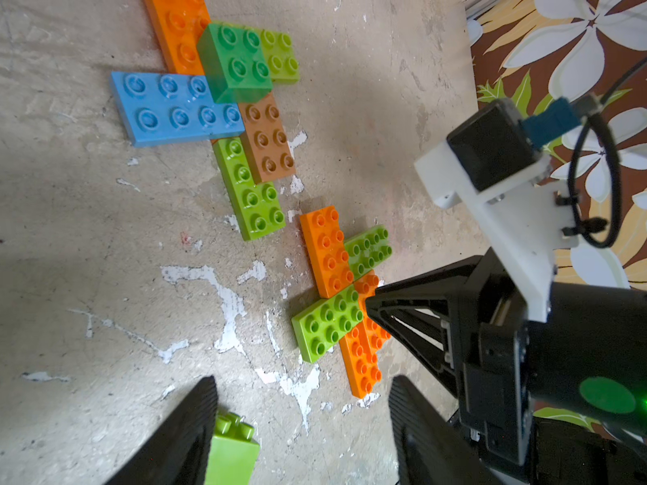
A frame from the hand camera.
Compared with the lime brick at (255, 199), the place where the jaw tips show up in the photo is lower.
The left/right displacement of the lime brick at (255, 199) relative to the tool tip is 3 centimetres left.
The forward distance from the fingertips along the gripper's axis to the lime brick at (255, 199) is 11 centimetres.
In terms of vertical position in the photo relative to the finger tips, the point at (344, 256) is further up.
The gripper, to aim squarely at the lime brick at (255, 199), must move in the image up.
